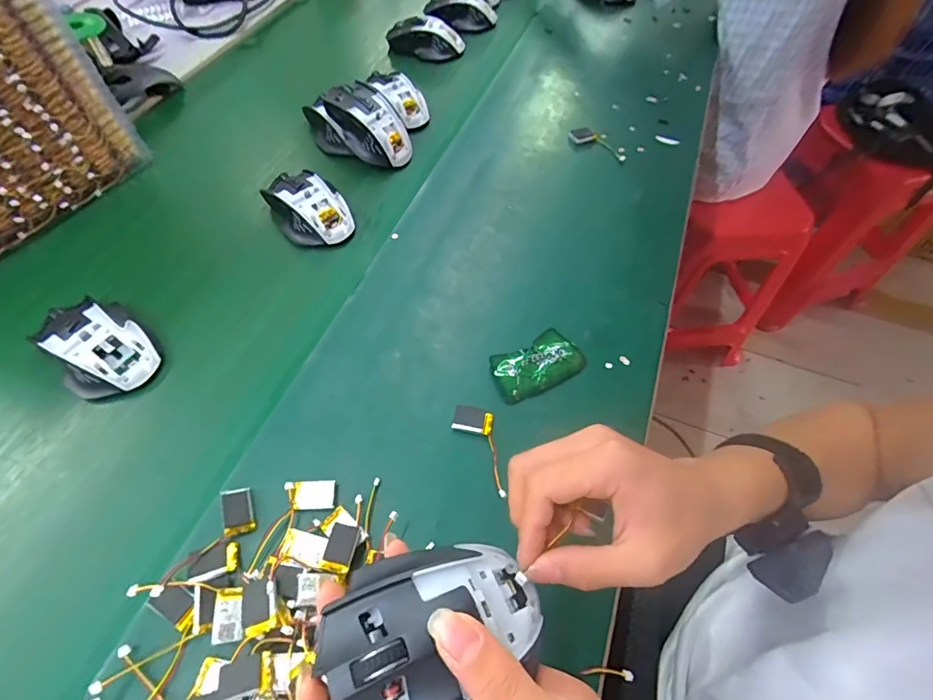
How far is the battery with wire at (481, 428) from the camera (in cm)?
37.9
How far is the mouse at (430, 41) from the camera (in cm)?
74.1
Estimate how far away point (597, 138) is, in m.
0.602
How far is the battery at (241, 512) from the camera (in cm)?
34.2
